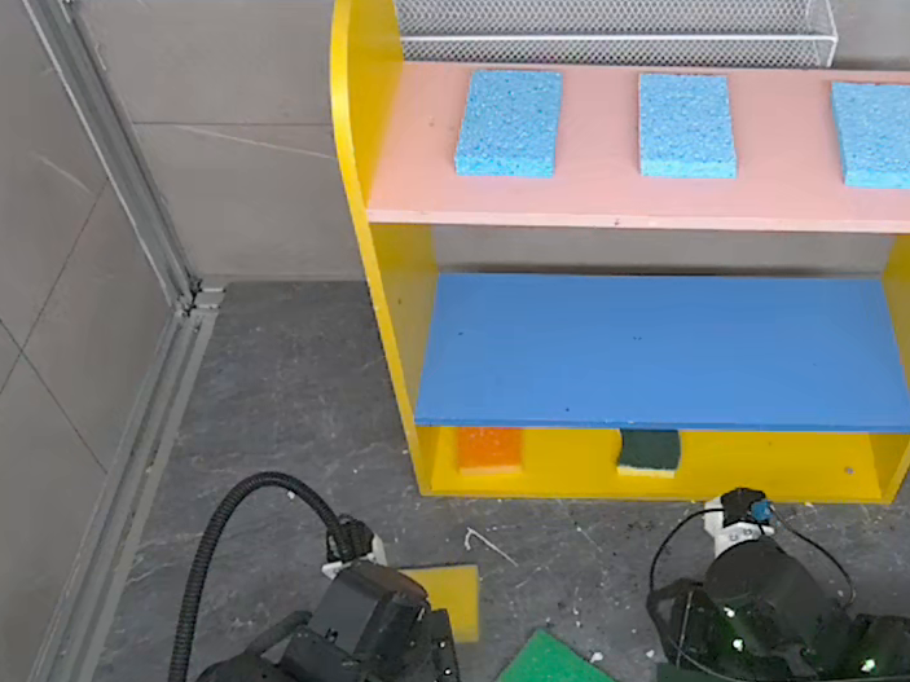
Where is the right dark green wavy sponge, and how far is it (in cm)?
(641, 447), 102.9 cm
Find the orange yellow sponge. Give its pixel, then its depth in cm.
(483, 448), 104.3 cm
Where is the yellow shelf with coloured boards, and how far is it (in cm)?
(776, 272), 126.5 cm
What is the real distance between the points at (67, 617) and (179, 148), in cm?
52.7
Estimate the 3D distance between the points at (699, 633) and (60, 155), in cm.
79.7
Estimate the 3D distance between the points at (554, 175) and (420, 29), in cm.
36.5
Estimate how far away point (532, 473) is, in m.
1.031
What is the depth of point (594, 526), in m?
1.006
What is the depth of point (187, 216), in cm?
118.7
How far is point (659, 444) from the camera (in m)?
1.028
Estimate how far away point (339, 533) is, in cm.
70.0
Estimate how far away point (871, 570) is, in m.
0.972
